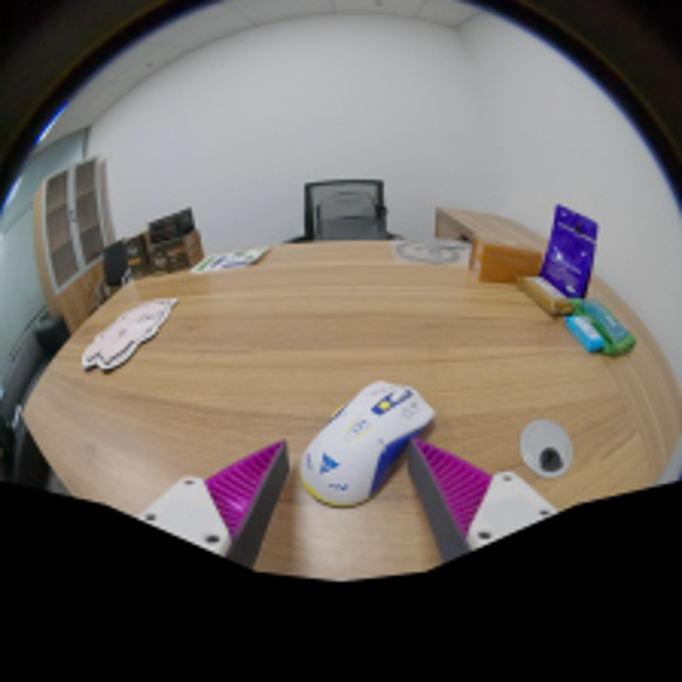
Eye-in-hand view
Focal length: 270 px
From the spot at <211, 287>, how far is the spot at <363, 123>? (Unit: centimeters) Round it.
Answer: 149
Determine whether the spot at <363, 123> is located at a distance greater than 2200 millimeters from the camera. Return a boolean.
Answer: false
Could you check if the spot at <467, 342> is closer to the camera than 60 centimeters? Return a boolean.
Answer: true
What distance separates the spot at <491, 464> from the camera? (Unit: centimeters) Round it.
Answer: 18
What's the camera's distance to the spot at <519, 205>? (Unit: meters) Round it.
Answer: 1.23
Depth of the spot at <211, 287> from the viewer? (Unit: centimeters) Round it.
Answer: 50
